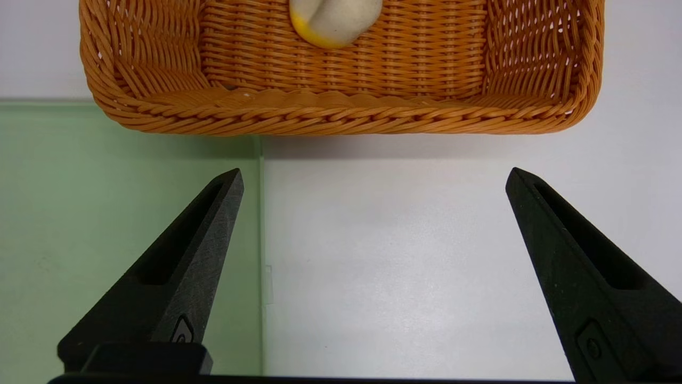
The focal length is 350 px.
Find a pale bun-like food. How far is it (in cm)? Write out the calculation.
Position in the image: (336, 18)
Opposite edges: (292, 24), (372, 24)
Apparent size = 372 − 292 = 80 px
True size ≈ 5.8 cm
Distance = focal length × true size ÷ apparent size = 350 × 5.8 ÷ 80 = 25.4 cm
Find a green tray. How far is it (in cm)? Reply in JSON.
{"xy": [106, 224], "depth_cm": 26.8}
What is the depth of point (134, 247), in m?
0.269
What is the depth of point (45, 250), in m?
0.264
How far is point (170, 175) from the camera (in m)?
0.272
